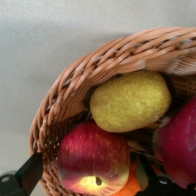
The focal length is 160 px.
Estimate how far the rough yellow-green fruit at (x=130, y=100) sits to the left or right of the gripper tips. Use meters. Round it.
right 0.03

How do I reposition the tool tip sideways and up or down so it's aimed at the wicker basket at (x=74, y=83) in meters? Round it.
left 0.01, up 0.08

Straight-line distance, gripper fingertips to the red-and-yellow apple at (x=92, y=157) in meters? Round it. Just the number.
0.03

